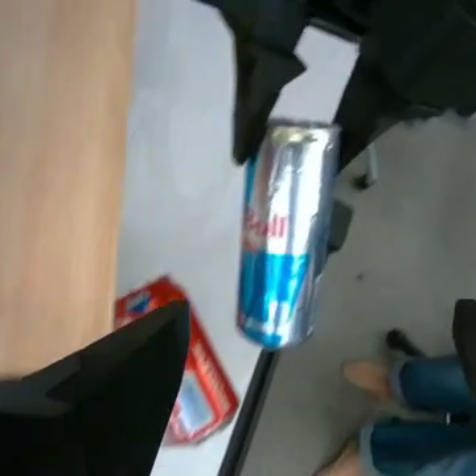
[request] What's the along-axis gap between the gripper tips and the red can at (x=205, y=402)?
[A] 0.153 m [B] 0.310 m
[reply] A
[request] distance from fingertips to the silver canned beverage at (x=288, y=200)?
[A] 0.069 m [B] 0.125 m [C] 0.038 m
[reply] B
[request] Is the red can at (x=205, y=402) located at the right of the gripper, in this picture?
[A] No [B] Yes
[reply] A
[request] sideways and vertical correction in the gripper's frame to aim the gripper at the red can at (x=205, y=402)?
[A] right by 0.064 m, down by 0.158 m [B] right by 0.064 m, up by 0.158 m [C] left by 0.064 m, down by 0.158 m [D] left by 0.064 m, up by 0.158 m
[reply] C
